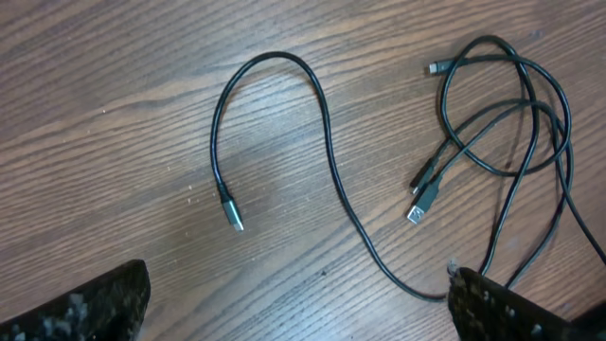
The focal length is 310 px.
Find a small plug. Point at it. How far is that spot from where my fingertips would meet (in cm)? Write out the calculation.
Where the fingertips would meet: at (300, 280), depth ~ 9.5 cm
Small plug: at (426, 197), depth ~ 28.0 cm
Forward = object depth - fingertip depth = 28.0 - 9.5 = 18.5 cm
Right of the fingertips ~ 11.3 cm
Down from the fingertips ~ -1.0 cm
Distance = sqrt(forward**2 + right**2 + down**2) = sqrt(18.5**2 + 11.3**2 + (-1.0)**2) = 21.7 cm
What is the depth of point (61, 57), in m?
0.233
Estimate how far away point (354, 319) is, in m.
0.282
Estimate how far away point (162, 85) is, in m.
0.245
